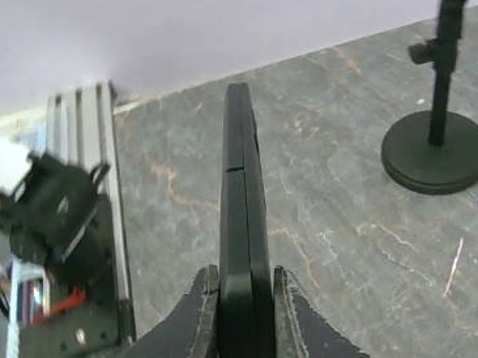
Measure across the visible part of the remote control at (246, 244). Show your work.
Real size: about 1.1 cm
Endpoints: (220, 244), (267, 244)
Size in pixels = 267 - 220 = 47 px
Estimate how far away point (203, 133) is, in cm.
70.5
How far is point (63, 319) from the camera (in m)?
0.562
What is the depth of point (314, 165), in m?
0.644
